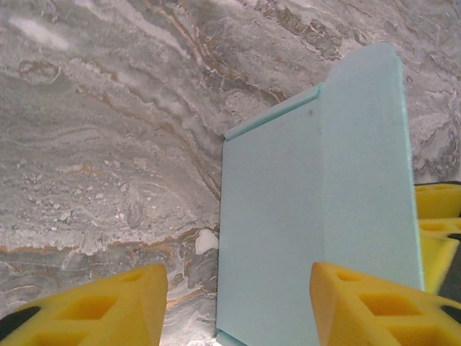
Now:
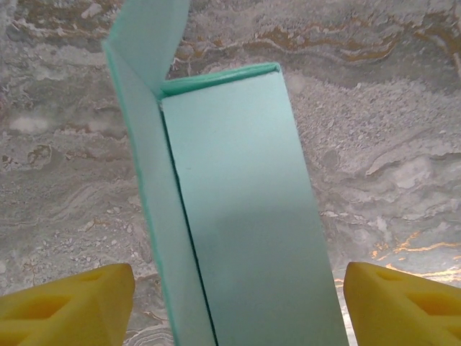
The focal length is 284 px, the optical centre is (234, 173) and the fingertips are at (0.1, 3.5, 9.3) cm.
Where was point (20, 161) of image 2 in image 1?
[5, 62]
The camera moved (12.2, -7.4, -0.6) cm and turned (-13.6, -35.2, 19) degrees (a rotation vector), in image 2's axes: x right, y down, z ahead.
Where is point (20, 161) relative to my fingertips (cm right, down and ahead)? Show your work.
Match in image 1: (5, 62)
Lens distortion: small
With the camera's turn undone = (5, 62) rotated by (13.6, 35.2, -19) degrees = (178, 61)
Disparity in x = 178 - 20 = 158 px
Pixels from centre = 178 - 234 = -56 px
Depth = (focal length * move right - pixels from centre * move ahead) / disparity = (284 * 12.2 - (-56) * (-0.6)) / 158 = (3464.8 - 33.6) / 158 = 3431.2 / 158 = 21.7 cm
Right of the camera: about -16.6 cm
Down from the camera: about -0.9 cm
Offset = (right, down, depth) - fingertips = (-16.6, -0.9, 21.7) - (0.1, 3.5, 9.3) = (-16.7, -4.4, 12.4) cm
If I closed now, would that point be between the fingertips? no
